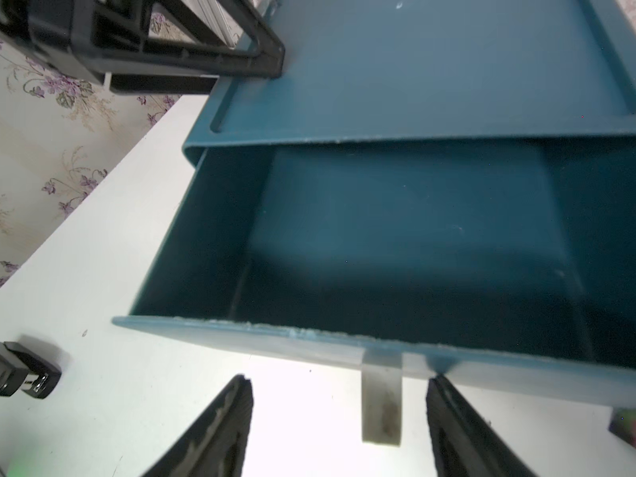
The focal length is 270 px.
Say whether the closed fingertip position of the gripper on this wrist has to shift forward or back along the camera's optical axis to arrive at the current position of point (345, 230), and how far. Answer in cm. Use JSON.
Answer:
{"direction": "forward", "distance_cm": 6.9}

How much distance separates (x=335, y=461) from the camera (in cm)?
23.8

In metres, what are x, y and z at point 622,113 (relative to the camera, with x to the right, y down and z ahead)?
(0.111, -0.042, 0.091)

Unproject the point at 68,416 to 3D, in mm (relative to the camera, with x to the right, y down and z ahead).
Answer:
(-277, 185, 315)

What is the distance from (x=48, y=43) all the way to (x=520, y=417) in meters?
0.361

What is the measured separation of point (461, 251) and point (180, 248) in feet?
0.484

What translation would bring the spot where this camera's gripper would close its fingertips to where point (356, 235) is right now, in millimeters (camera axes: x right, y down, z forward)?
(18, -52, 65)

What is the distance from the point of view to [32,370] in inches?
13.12

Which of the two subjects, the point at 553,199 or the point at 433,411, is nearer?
the point at 433,411

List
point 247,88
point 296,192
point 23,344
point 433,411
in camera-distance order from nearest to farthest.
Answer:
point 433,411 < point 247,88 < point 296,192 < point 23,344

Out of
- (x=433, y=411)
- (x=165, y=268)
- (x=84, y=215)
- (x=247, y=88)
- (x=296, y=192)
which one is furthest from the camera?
(x=84, y=215)

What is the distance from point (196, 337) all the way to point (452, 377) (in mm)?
106

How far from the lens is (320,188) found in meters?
0.179

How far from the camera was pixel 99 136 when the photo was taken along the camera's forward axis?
53.1cm

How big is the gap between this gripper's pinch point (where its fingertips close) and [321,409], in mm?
193

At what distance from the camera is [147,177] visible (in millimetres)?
477

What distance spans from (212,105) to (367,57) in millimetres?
86

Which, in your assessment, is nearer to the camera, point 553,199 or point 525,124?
point 525,124

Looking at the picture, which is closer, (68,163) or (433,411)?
(433,411)

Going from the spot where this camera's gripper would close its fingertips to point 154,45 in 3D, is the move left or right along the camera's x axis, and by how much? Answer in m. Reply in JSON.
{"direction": "left", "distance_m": 0.072}

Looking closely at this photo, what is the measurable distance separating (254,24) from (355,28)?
0.062m

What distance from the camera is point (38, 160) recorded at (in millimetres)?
472

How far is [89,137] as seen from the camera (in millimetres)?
519

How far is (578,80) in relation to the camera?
101 millimetres

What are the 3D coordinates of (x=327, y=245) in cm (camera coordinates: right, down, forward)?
(0.6, 0.4, 16.4)

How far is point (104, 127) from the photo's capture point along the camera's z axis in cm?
53.5

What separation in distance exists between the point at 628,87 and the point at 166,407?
406 millimetres
